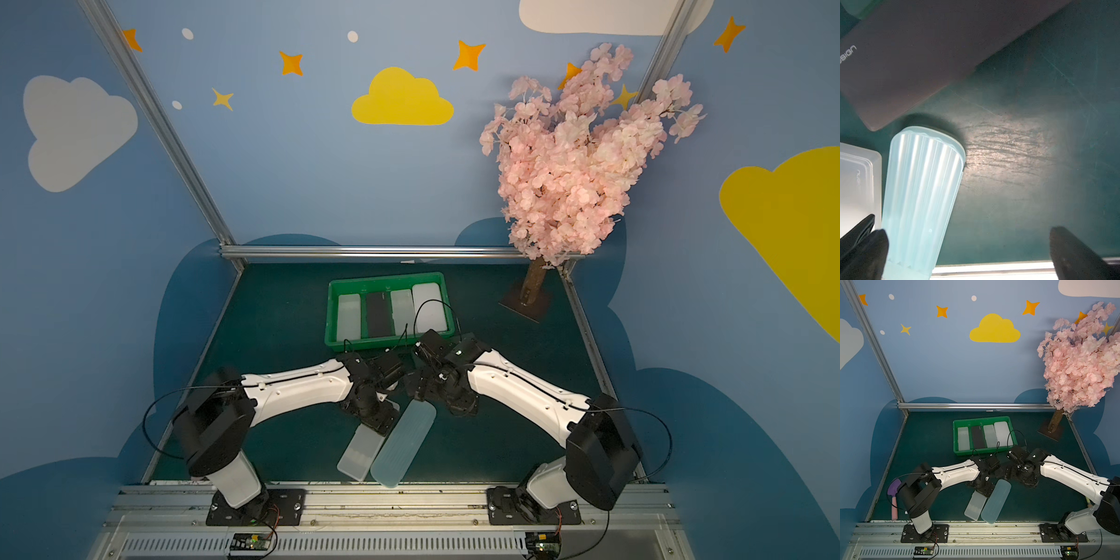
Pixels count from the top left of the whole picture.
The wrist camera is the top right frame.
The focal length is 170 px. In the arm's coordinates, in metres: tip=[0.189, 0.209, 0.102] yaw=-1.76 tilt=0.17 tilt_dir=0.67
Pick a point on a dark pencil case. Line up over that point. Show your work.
Dark pencil case: pixel (932, 49)
Spot straight below the gripper: (978, 162)
Offset right in the picture: about -0.036 m
Offset up in the picture: about 0.097 m
Picture right, in the arm's axes = (cos(yaw), sin(yaw)) = (cos(-1.76), sin(-1.76)) = (-0.188, -0.982)
Picture up, in the arm's axes = (-sin(yaw), cos(yaw)) = (0.982, -0.188)
Move = offset right * picture right + offset up * picture up = -0.036 * (-0.188, -0.982) + 0.097 * (0.982, -0.188) = (0.102, 0.017) m
Goal = tip + move = (0.189, 0.209) + (0.102, 0.017) = (0.291, 0.226) m
Length of the move = sqrt(0.102^2 + 0.017^2) = 0.103 m
Lined up already (within 0.02 m)? 0.103 >= 0.02, so no
